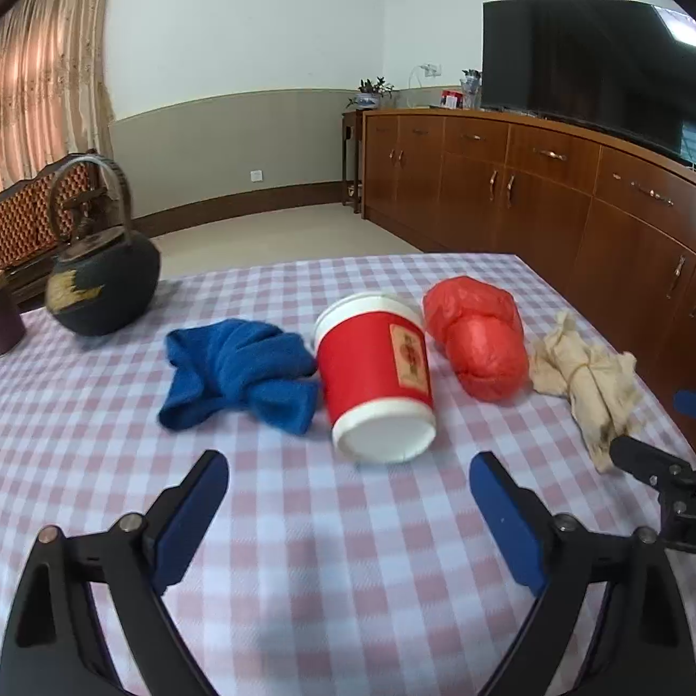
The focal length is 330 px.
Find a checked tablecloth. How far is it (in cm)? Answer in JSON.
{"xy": [88, 482], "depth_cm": 15.6}
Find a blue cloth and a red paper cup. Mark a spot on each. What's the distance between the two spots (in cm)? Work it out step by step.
Blue cloth: at (237, 370), depth ~ 18.5 cm
Red paper cup: at (377, 375), depth ~ 15.6 cm
Gap across the image ~ 7.8 cm
Depth gap = 18.5 - 15.6 = 2.9 cm
Distance = sqrt(gap across the image**2 + depth gap**2) = sqrt(7.8**2 + 2.9**2) = 8.3 cm
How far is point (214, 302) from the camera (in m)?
0.323
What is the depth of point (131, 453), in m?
0.179
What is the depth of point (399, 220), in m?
1.699
